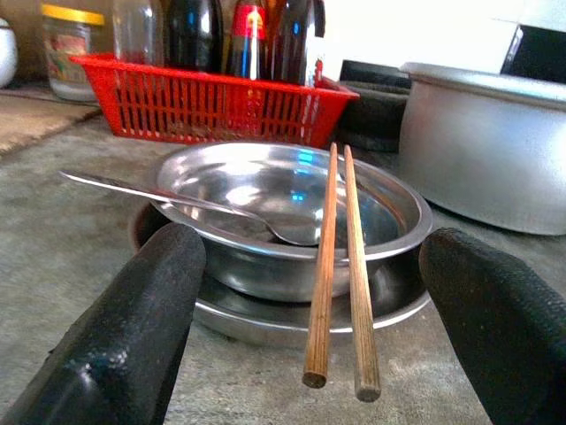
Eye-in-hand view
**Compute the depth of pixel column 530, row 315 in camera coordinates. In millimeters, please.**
62 mm

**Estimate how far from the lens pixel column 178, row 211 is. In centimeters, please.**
16.3 cm

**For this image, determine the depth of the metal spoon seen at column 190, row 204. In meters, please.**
0.177 m

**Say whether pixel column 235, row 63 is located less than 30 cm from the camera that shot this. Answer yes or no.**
No

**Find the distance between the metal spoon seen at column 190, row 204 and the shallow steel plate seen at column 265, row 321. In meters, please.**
0.074 m

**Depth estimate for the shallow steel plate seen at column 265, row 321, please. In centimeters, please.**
13.4 cm

